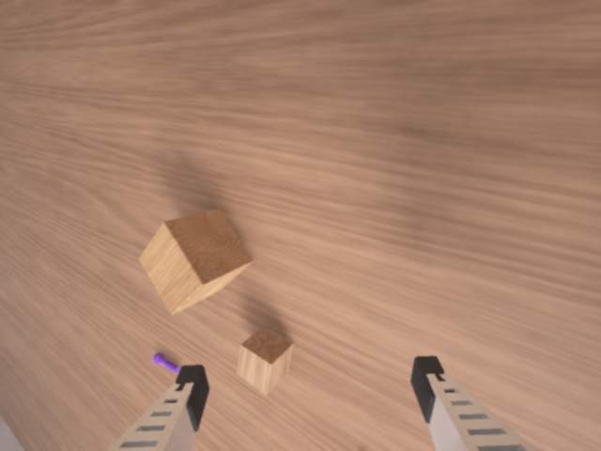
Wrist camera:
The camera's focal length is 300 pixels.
Between the bolt at (165, 362) and pixel (532, 382), which is at greater depth? Tell me briefly.
=> Farther: the bolt at (165, 362)
Need depth of the block at (265, 359) from the camera. Tell me briefly.
=> About 182 mm from the camera.
Which one is farther, camera-wise: pixel (460, 252) or pixel (224, 307)? Answer in a sentence.
=> Pixel (224, 307) lies farther out.
